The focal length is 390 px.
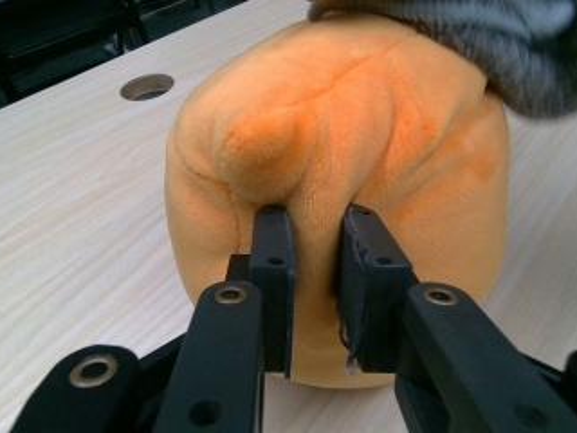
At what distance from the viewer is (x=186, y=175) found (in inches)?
3.94

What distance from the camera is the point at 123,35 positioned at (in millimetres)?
1320

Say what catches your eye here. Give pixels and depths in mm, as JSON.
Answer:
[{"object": "plush", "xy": [348, 116], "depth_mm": 109}]

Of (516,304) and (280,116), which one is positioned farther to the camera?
(516,304)

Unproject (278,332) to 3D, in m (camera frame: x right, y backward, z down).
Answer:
(-0.002, -0.078, 0.023)

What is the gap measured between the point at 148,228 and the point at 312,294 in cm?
16.2

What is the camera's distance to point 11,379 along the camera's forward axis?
0.568ft

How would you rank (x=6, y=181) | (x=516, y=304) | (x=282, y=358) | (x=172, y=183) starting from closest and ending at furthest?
(x=282, y=358), (x=172, y=183), (x=516, y=304), (x=6, y=181)

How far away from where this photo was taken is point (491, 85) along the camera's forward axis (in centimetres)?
13.6

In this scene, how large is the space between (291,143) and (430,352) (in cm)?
5.1

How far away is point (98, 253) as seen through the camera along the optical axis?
0.728 feet

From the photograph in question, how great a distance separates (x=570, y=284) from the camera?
0.629ft

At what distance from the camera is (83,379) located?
56mm

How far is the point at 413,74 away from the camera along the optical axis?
11.9cm

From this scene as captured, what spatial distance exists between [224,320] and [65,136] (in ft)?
1.017

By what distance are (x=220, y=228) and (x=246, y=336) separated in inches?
1.81

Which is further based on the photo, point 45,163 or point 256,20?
point 256,20

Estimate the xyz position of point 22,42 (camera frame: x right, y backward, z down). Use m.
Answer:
(-0.737, -1.058, -0.482)
